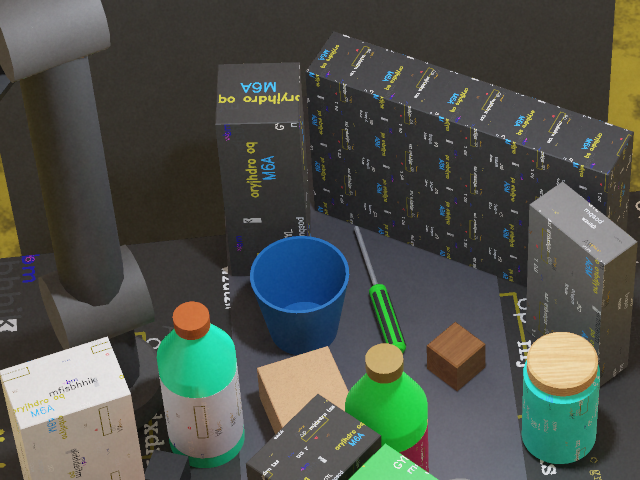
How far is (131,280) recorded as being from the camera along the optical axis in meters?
2.139

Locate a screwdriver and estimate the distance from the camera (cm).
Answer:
(382, 305), 230.0 cm

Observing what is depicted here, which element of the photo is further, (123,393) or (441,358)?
(441,358)

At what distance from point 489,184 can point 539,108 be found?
8.3 centimetres

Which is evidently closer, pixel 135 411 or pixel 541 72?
pixel 135 411

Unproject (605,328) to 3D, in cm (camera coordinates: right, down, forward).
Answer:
(24.3, 7.5, 219.0)

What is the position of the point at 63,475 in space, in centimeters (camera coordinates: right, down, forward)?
(-21.1, 19.4, 211.4)

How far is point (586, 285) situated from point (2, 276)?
0.554 m

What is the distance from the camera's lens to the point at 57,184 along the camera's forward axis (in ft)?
6.621

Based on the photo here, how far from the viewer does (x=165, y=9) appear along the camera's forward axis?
2567 mm

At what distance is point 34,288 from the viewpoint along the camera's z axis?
92.59 inches

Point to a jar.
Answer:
[560,398]

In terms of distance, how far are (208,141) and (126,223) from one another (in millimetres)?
155

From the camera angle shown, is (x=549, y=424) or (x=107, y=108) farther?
(x=107, y=108)

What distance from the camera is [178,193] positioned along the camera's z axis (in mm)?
2781

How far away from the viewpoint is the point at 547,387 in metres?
2.121

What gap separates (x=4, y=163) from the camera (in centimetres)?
271.7

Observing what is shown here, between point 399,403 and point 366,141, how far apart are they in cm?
32.6

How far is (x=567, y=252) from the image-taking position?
215.6cm
